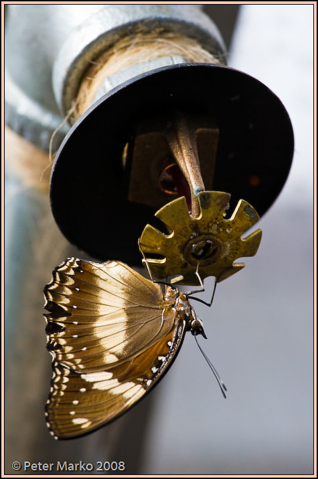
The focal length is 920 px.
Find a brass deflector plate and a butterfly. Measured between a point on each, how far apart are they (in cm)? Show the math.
Brass deflector plate: pixel (201, 239), depth: about 20.9 cm
Butterfly: pixel (108, 341), depth: about 21.3 cm
Gap in the image plane: about 3.1 cm
Depth gap = 21.3 - 20.9 = 0.4 cm
Total distance = sqrt(gap in the image plane^2 + depth gap^2) = sqrt(3.1^2 + 0.4^2) = 3.1 cm
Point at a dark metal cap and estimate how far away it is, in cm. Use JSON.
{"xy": [148, 96], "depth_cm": 23.1}
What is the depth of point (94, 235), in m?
0.26
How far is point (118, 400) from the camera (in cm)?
20.6
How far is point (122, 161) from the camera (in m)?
0.25
